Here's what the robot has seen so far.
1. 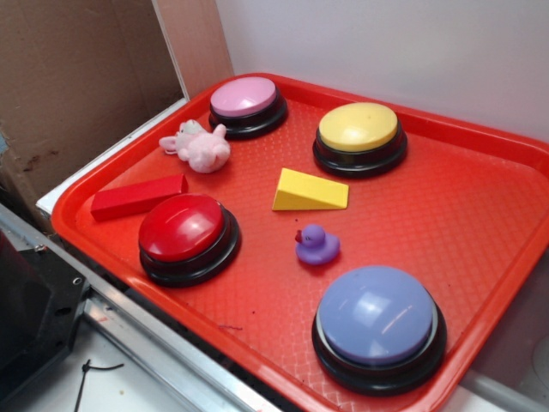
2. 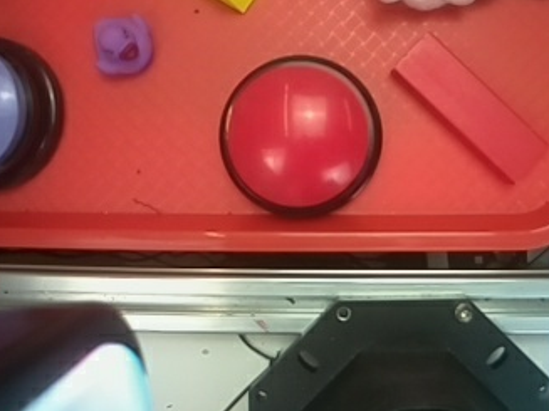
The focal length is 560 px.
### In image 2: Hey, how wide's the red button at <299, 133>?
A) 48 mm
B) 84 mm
B

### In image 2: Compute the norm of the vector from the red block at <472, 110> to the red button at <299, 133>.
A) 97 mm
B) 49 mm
A

